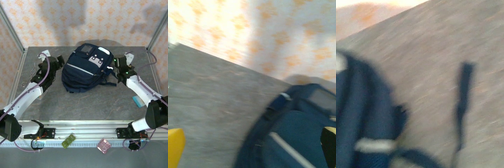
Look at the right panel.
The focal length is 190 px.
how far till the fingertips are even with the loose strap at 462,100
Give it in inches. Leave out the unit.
7.8

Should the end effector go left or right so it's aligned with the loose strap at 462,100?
right

